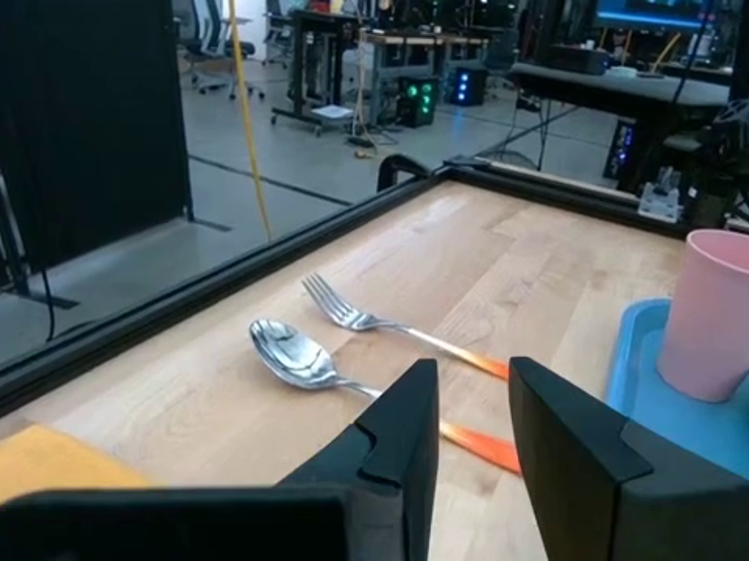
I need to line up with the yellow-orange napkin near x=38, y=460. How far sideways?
I need to move sideways to line up with the yellow-orange napkin, and the move is 202 mm to the left.

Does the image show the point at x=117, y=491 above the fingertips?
No.

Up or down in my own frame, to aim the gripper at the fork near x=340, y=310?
For pointing at the fork near x=340, y=310, the required vertical shift in the gripper's frame is down.

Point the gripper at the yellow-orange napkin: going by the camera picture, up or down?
To aim directly at the yellow-orange napkin, the end effector must shift, in its own camera frame, down.

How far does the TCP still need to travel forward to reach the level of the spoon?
Along the gripper's pointing direction, the spoon lies ahead of the fingertips by 197 mm.

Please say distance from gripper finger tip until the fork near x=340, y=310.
The distance from the fingertips to the fork near x=340, y=310 is 310 mm.

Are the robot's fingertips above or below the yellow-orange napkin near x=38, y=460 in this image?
The robot's fingertips appear above the yellow-orange napkin near x=38, y=460 in the image.

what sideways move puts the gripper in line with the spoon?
The sideways correction needed to align the end effector with the spoon is 94 mm to the left.

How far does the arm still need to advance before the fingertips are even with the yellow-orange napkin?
The fingertips would come level with the yellow-orange napkin after a forward move of 107 mm.

